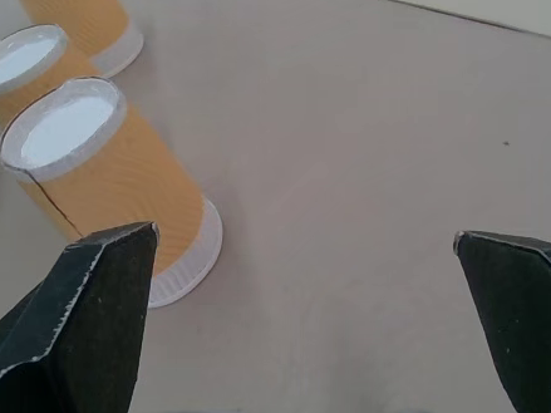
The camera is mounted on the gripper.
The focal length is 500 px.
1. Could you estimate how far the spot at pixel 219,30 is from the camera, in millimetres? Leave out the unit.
380
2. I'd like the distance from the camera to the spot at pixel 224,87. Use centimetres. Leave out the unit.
32.6
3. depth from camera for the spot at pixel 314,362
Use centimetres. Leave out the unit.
18.8
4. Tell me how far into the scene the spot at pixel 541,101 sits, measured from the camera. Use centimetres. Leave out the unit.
24.4
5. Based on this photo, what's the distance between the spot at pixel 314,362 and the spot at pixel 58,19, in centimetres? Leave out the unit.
29.6
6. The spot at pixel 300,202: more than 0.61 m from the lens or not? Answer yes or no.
No
